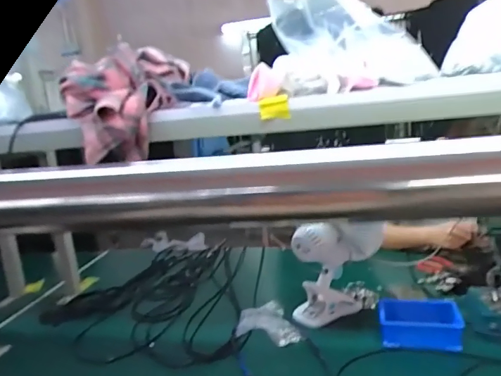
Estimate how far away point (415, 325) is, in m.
0.823
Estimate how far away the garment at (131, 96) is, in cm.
69.9
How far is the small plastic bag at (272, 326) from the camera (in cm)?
90.9
